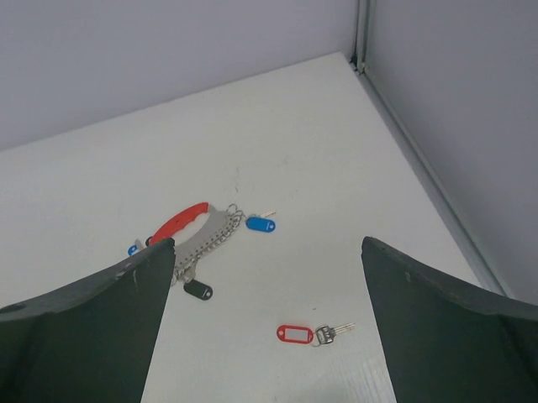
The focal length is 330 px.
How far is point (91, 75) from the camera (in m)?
0.641
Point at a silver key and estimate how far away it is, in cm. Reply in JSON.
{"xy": [325, 333], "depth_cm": 42.7}
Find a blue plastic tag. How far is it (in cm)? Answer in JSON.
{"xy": [255, 222], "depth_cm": 52.5}
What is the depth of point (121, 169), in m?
0.643
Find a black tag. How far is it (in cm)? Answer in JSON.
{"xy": [197, 289], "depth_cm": 48.6}
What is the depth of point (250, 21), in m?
0.627
